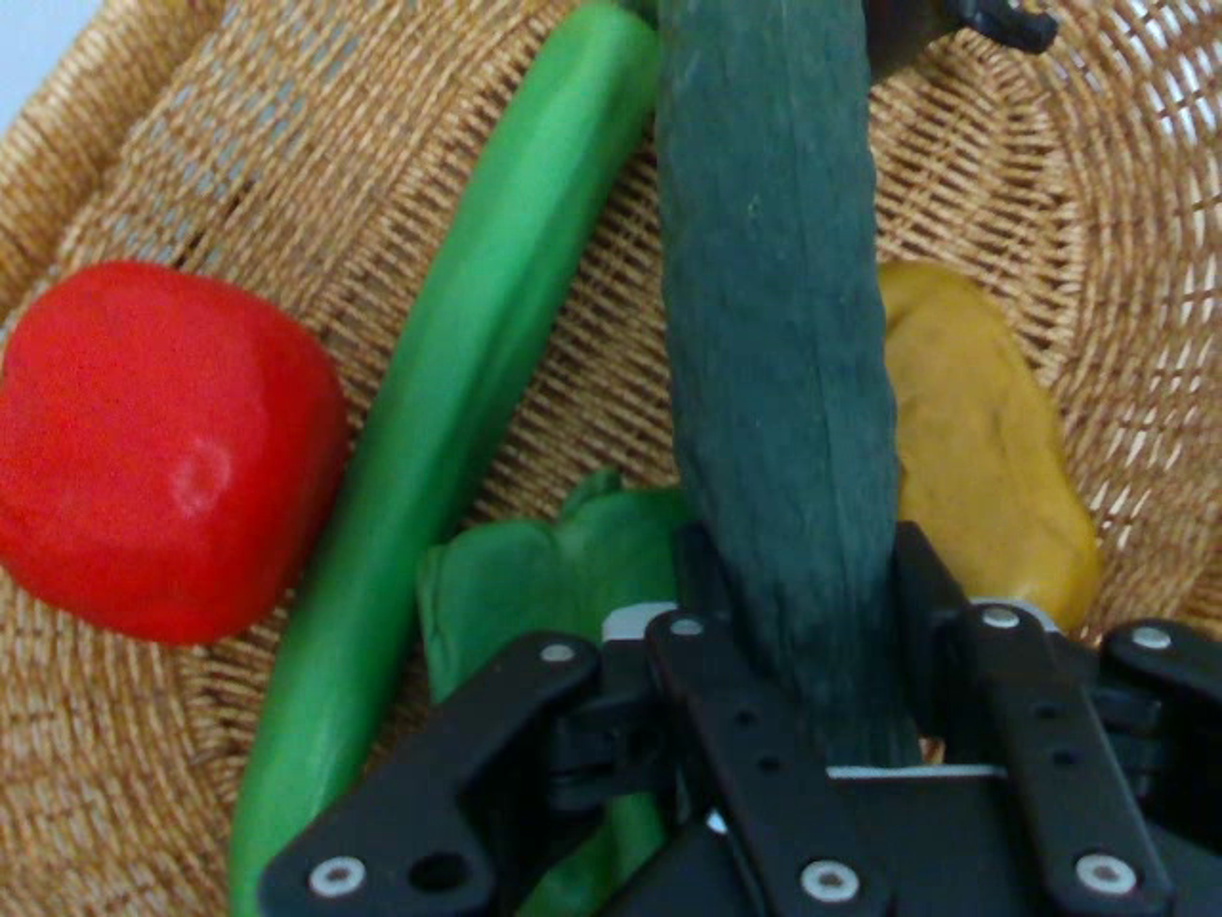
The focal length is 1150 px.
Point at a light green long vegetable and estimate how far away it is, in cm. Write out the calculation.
Location: (466, 447)
Endpoints: (361, 431), (476, 482)
Span in pixels = sqrt((476 - 361)**2 + (482 - 431)**2) = 126 px
Physical span ~ 2.9 cm
Depth = focal length * physical span / span in pixels = 1150 * 2.9 / 126 = 26.5 cm
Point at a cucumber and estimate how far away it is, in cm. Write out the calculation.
Location: (774, 363)
Endpoints: (672, 391), (887, 375)
Span in pixels = sqrt((887 - 672)**2 + (391 - 375)**2) = 216 px
Physical span ~ 3.4 cm
Depth = focal length * physical span / span in pixels = 1150 * 3.4 / 216 = 18.1 cm
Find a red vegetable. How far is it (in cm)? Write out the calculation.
Location: (165, 447)
Endpoints: (108, 628), (213, 279)
Span in pixels = sqrt((213 - 108)**2 + (628 - 279)**2) = 364 px
Physical span ~ 7.6 cm
Depth = focal length * physical span / span in pixels = 1150 * 7.6 / 364 = 24.0 cm
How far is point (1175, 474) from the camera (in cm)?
25.0
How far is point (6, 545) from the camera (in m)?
0.229
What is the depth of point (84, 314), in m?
0.229
